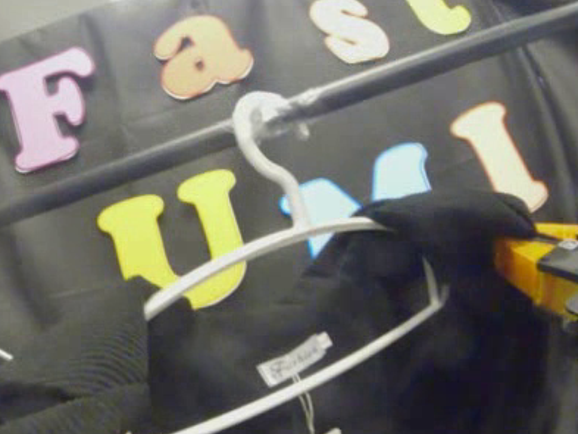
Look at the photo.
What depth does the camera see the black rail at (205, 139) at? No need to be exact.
Somewhere near 31 centimetres.
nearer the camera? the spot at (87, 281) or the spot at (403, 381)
Pretty sure it's the spot at (403, 381).
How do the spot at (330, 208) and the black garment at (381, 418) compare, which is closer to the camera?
The black garment at (381, 418), it seems.
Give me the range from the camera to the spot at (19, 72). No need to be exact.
Approximately 110 centimetres.
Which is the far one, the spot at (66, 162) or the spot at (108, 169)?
the spot at (66, 162)
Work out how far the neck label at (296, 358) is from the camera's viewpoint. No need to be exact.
About 30 centimetres from the camera.
